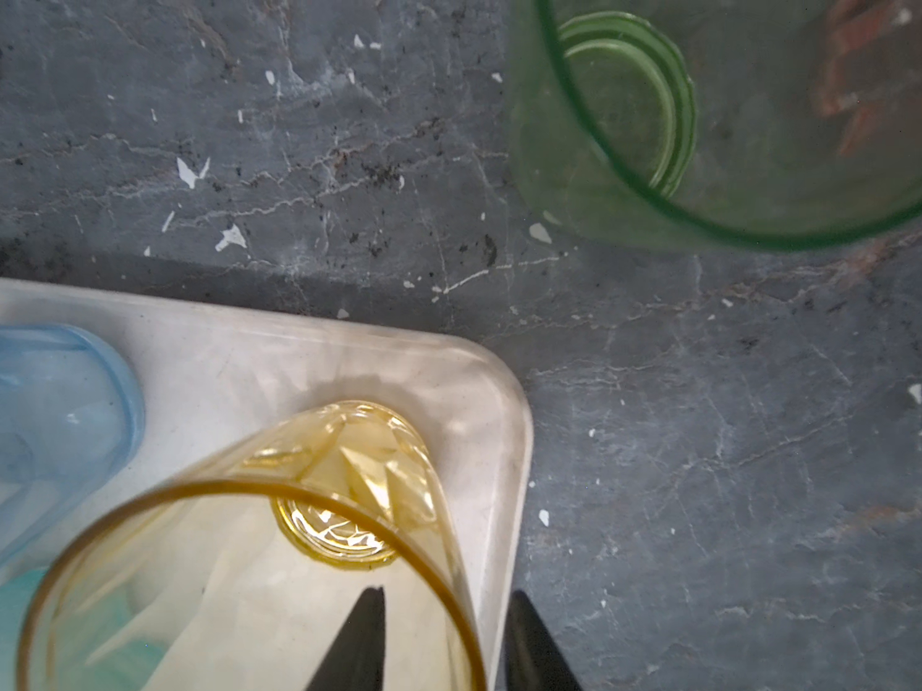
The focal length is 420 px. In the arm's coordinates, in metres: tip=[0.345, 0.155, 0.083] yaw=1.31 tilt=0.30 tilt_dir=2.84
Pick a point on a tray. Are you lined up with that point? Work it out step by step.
Tray: pixel (233, 368)
Where the gripper would land: (451, 608)
Offset right in the picture ≈ -0.081 m
Offset up in the picture ≈ 0.040 m
Picture right, in the arm's axes = (cos(yaw), sin(yaw)) = (cos(1.31), sin(1.31)) = (0.258, 0.966)
Picture up, in the arm's axes = (-sin(yaw), cos(yaw)) = (-0.966, 0.258)
Move = offset right × picture right + offset up × picture up = -0.081 × (0.258, 0.966) + 0.040 × (-0.966, 0.258) = (-0.060, -0.068) m
New position = tip + move = (0.345, 0.155) + (-0.060, -0.068) = (0.285, 0.087) m
Distance to move = √((-0.060)² + (-0.068)²) = 0.091 m
Lined up (within 0.02 m)? 0.091 ≥ 0.02, so no
